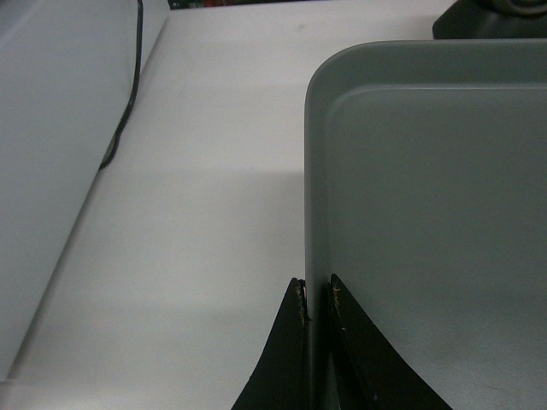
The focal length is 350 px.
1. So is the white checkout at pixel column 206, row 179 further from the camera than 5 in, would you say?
Yes
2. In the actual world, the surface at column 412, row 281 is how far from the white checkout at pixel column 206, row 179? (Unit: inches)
Estimated: 7.7 in.
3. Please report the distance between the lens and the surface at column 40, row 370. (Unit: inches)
Maybe 7.6 in.
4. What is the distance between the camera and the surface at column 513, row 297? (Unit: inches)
Depth: 4.0 in.
